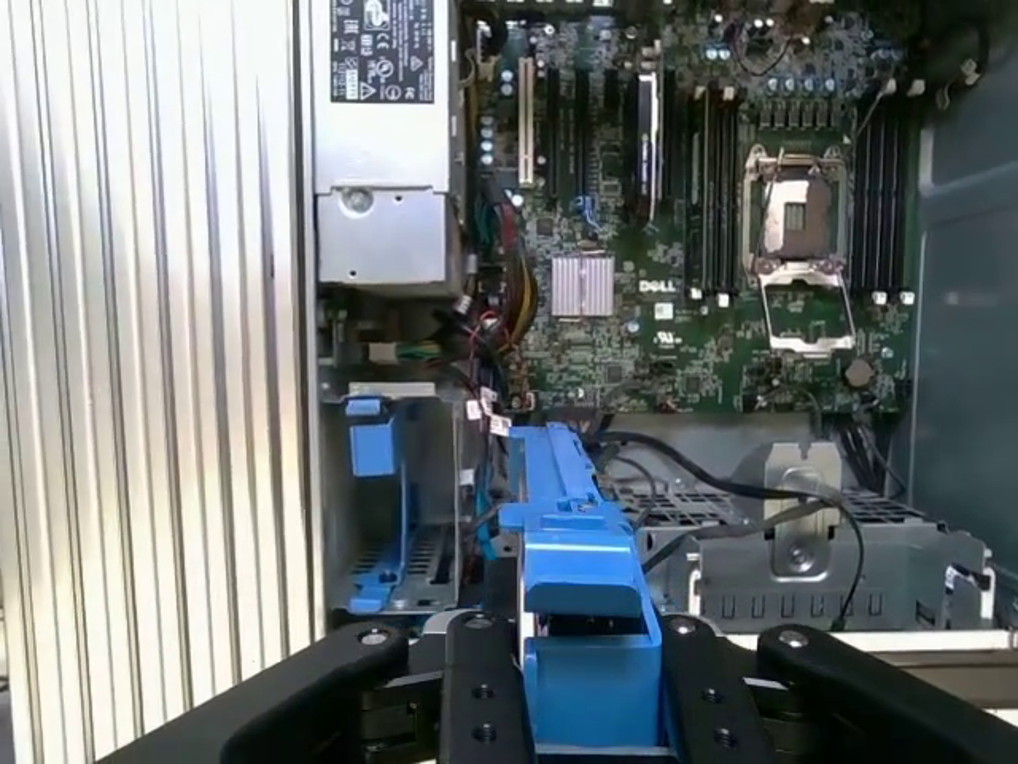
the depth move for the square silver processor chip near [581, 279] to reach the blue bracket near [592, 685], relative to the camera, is closer
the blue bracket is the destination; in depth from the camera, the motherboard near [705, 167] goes closer
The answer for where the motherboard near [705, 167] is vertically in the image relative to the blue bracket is up.
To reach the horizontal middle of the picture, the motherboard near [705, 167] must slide left.
